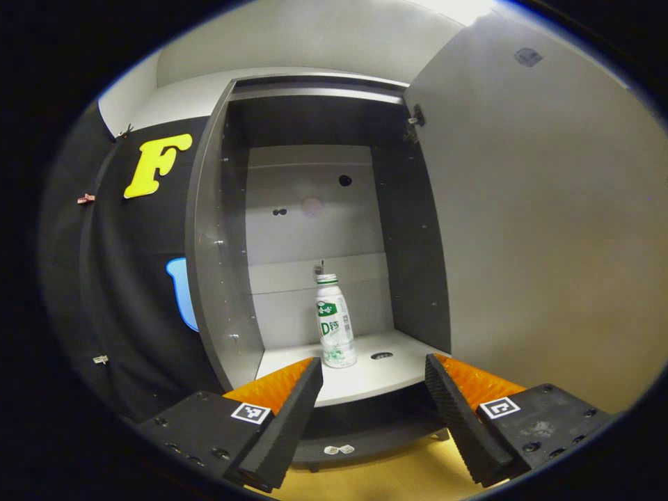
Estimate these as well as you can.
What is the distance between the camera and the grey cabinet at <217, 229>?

Depth: 32.8 cm.

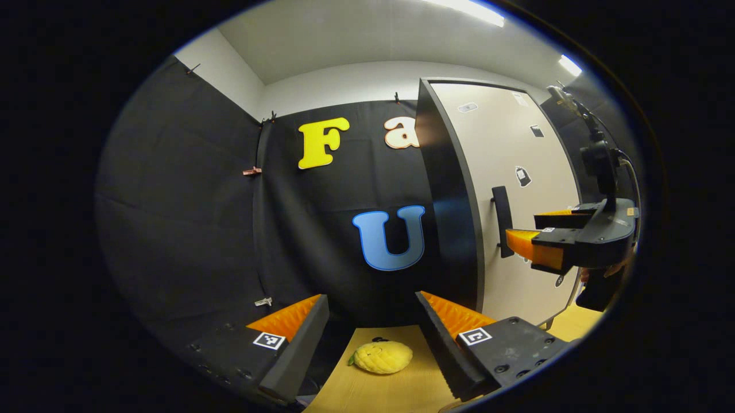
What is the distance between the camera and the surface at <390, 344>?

Depth: 44.4 cm.

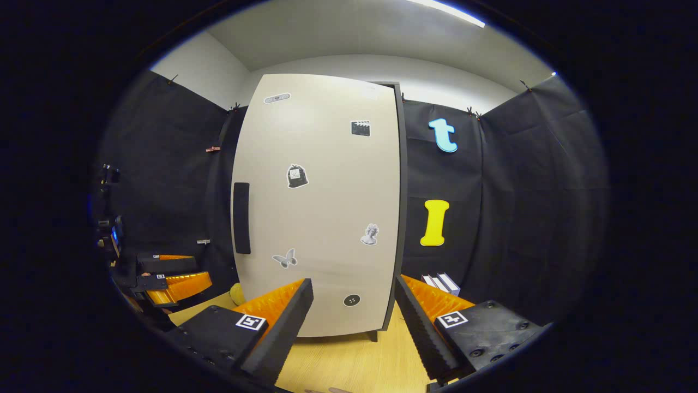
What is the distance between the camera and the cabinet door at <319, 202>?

Depth: 29.9 cm.

